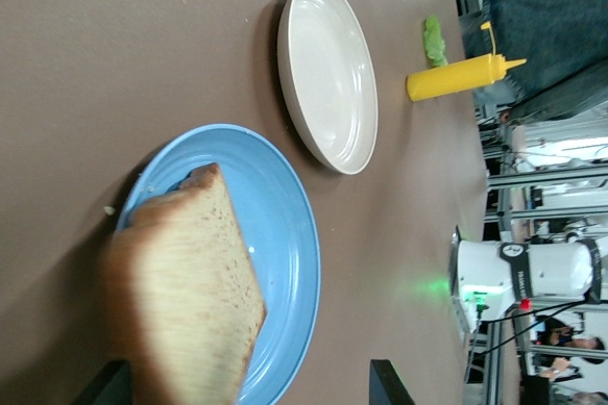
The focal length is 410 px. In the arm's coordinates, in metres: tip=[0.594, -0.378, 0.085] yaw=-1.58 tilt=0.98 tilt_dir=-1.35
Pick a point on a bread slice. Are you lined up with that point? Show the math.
Bread slice: pixel (185, 304)
Spot straight below the gripper: (174, 353)
Offset right in the picture ≈ 0.012 m
Offset up in the picture ≈ 0.022 m
Picture right, in the arm's axes = (cos(yaw), sin(yaw)) = (cos(-1.58), sin(-1.58)) = (-0.009, -1.000)
Picture up, in the arm's axes = (-sin(yaw), cos(yaw)) = (1.000, -0.009)
Move = offset right * picture right + offset up * picture up = 0.012 * (-0.009, -1.000) + 0.022 * (1.000, -0.009) = (0.022, -0.012) m
New position = tip + move = (0.594, -0.378) + (0.022, -0.012) = (0.616, -0.390) m
Distance to move = sqrt(0.022^2 + (-0.012)^2) = 0.025 m
Lined up (within 0.02 m)? 0.025 >= 0.02, so no
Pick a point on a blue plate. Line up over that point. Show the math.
Blue plate: pixel (275, 217)
Spot straight below the gripper: (174, 353)
Offset right in the picture ≈ 0.144 m
Offset up in the picture ≈ 0.078 m
Picture right, in the arm's axes = (cos(yaw), sin(yaw)) = (cos(-1.58), sin(-1.58)) = (-0.009, -1.000)
Picture up, in the arm's axes = (-sin(yaw), cos(yaw)) = (1.000, -0.009)
Move = offset right * picture right + offset up * picture up = 0.144 * (-0.009, -1.000) + 0.078 * (1.000, -0.009) = (0.077, -0.145) m
New position = tip + move = (0.594, -0.378) + (0.077, -0.145) = (0.671, -0.523) m
Distance to move = sqrt(0.077^2 + (-0.145)^2) = 0.164 m
Lined up before the move (within 0.02 m)? 0.164 >= 0.02, so no
